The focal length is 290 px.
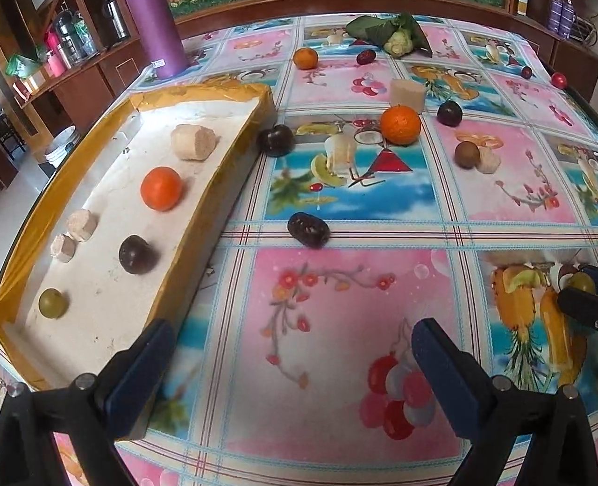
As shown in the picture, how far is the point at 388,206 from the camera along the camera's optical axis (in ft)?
0.623

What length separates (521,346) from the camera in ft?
0.405

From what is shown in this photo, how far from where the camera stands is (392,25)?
0.972ft

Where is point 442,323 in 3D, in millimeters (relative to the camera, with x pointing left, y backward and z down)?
(-80, -142, 45)

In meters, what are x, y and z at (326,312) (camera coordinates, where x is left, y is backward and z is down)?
(-0.015, -0.156, 0.039)

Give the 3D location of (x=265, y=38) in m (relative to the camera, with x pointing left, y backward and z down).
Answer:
(0.057, -0.413, -0.363)

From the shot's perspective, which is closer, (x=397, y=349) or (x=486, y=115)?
(x=397, y=349)

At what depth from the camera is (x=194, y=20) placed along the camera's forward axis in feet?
3.049

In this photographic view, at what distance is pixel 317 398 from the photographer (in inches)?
5.13

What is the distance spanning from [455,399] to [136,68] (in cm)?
161.0

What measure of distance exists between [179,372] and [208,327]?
0.109 ft

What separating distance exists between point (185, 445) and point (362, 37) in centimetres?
52.6

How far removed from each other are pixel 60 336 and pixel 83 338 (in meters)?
0.032

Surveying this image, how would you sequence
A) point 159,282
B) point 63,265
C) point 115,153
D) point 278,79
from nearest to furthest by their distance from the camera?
point 159,282
point 63,265
point 115,153
point 278,79

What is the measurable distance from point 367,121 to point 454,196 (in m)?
0.108

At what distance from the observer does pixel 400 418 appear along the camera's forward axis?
118mm

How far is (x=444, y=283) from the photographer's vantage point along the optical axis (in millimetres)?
154

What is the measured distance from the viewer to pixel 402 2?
2.650 feet

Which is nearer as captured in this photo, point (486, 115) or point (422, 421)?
point (422, 421)

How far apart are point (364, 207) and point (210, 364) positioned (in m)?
0.139

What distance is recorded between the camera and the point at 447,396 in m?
0.073

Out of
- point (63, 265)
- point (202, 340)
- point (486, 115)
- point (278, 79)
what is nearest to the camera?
point (202, 340)
